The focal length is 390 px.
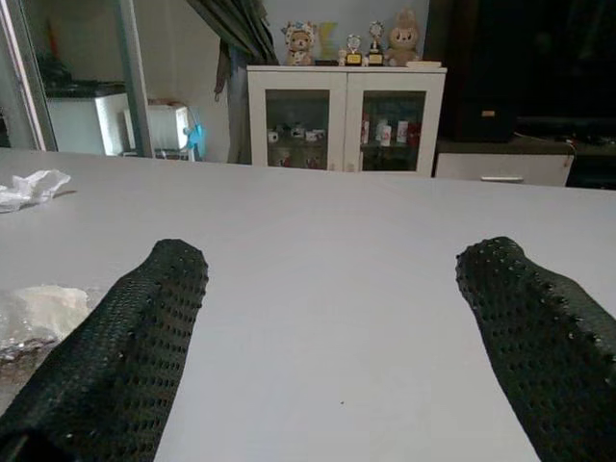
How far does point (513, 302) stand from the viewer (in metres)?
0.081

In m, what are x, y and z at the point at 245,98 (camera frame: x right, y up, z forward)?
(-0.230, 0.474, 1.431)

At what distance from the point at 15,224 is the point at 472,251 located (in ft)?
1.801

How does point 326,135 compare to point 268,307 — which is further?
point 326,135

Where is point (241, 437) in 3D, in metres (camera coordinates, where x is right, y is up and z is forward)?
(-0.036, -0.113, 0.206)

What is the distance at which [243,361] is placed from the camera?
0.259 m

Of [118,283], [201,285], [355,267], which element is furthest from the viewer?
[355,267]

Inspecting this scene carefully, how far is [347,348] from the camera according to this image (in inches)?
10.64

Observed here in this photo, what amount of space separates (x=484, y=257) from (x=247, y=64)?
1439 millimetres

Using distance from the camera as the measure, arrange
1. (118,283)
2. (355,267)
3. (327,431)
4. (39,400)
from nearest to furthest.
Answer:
(39,400)
(118,283)
(327,431)
(355,267)

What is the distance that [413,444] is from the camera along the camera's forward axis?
202 mm

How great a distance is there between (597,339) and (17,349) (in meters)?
0.289

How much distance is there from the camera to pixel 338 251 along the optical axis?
40.9 cm

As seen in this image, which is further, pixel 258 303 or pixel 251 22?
pixel 251 22

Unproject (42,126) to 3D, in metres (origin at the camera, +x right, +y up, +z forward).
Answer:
(-0.936, 0.354, 1.361)

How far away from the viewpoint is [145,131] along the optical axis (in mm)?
1437

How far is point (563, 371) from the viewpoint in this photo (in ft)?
0.219

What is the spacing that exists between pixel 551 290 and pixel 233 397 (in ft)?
0.667

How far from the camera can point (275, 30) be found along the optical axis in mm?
1321

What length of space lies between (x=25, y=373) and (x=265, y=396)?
0.143 meters

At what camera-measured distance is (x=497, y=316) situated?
0.286 ft

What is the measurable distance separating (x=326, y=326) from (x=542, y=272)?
22.7 cm

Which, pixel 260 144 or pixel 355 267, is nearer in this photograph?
pixel 355 267
